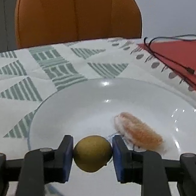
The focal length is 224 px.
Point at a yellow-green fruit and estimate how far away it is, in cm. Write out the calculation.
Position in the image: (92, 153)
Endpoints: (76, 164), (108, 142)
Span in pixels = √((108 - 76)² + (164 - 142)²) = 39 px
Physical span ≈ 2.4 cm
Distance = focal length × physical span / span in pixels = 224 × 2.4 / 39 = 13.8 cm
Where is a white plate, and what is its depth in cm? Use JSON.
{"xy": [66, 103], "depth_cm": 28.0}
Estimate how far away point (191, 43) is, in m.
0.60
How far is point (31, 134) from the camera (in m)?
0.22
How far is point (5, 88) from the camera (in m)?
0.34
